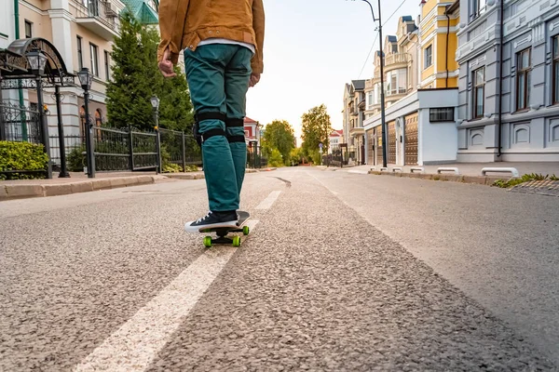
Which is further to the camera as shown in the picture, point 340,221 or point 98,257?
point 340,221

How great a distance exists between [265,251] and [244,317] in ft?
3.24

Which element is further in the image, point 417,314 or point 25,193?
point 25,193

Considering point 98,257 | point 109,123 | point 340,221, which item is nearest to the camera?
point 98,257

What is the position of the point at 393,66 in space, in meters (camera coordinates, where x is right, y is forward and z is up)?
(10.81, 37.72, 11.34)

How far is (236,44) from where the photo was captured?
259cm

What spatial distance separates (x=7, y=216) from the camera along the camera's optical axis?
4434 millimetres

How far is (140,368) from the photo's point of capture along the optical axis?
1.01 metres

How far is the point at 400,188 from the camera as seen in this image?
7.89m

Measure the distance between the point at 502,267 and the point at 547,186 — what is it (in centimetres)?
525

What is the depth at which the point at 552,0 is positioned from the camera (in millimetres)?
11906

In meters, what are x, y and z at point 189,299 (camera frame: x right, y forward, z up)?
(-0.34, 1.51, -0.43)

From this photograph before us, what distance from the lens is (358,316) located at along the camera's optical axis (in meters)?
1.34

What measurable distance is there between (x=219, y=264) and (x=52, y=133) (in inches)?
838

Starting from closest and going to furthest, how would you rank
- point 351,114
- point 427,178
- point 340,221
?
1. point 340,221
2. point 427,178
3. point 351,114

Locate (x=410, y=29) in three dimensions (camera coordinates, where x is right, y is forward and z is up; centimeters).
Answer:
(1242, 3778, 1490)

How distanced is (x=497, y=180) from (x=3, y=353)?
328 inches

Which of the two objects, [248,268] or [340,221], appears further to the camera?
[340,221]

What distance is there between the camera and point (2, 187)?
7.14 metres

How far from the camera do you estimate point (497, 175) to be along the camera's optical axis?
851 cm

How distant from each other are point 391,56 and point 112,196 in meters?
35.9

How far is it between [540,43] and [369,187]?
8.91 meters

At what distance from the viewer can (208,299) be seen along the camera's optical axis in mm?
1516
